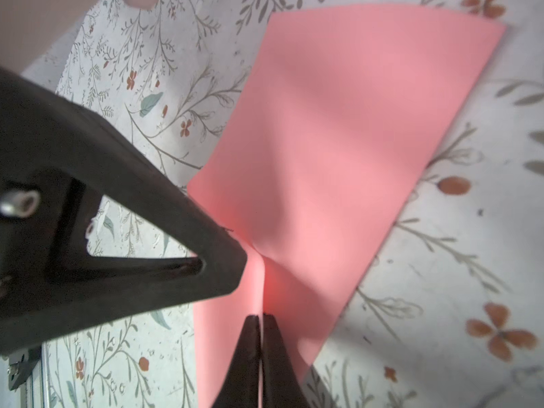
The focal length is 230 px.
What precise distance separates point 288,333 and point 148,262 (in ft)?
0.199

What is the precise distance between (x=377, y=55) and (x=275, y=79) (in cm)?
4.7

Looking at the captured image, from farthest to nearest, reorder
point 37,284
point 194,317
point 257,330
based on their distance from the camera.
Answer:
point 194,317 → point 257,330 → point 37,284

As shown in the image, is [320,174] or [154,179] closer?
[154,179]

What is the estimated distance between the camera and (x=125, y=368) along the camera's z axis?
0.151 metres

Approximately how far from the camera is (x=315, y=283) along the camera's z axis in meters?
0.090

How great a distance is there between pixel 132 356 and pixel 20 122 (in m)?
0.156

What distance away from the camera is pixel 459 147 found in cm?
7.4

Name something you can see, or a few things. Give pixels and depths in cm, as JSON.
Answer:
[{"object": "sheet", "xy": [343, 141], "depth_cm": 9.1}]

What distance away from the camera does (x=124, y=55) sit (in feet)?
0.724

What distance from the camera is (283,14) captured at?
11.7 cm

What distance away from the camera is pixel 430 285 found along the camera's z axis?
73mm

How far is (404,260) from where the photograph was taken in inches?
3.07

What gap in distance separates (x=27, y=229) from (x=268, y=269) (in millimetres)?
79

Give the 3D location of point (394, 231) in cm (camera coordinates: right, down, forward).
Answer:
(4.2, 0.9, 8.0)

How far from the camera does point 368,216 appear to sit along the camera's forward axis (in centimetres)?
8.4

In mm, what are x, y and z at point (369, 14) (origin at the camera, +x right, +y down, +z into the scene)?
(38, -70, 90)
